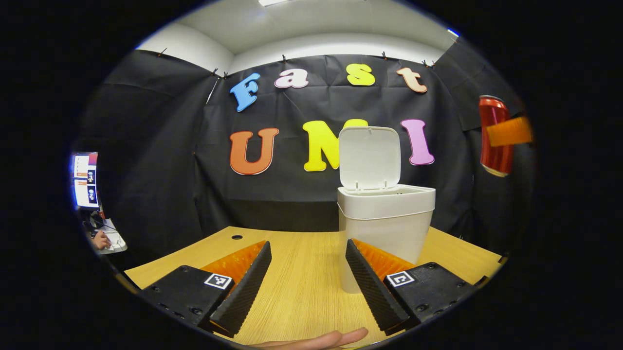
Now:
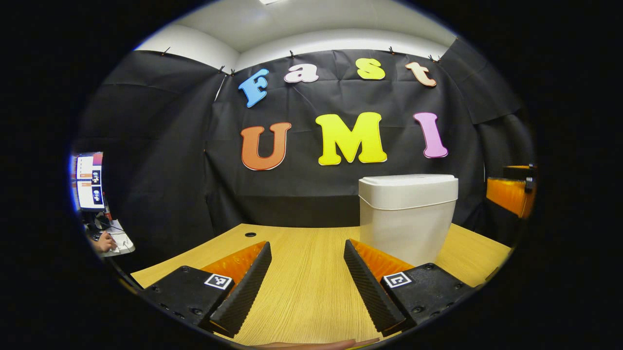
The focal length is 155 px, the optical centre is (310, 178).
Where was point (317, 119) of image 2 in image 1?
[304, 126]
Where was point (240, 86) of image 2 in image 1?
[232, 90]
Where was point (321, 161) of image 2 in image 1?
[307, 167]
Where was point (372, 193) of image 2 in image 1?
[346, 204]
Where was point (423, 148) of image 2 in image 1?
[409, 155]
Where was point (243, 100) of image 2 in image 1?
[233, 104]
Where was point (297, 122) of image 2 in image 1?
[284, 127]
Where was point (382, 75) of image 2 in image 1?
[372, 81]
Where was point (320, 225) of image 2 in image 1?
[305, 229]
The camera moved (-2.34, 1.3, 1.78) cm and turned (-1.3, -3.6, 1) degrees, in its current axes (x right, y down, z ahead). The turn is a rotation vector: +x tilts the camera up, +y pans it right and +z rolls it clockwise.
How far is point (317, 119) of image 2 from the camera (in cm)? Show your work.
In image 1: (304, 126)
Lens distortion: too large to triangulate
Depth ≈ 74.9 cm
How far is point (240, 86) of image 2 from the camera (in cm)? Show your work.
In image 1: (232, 90)
Lens distortion: too large to triangulate
Depth ≈ 80.3 cm
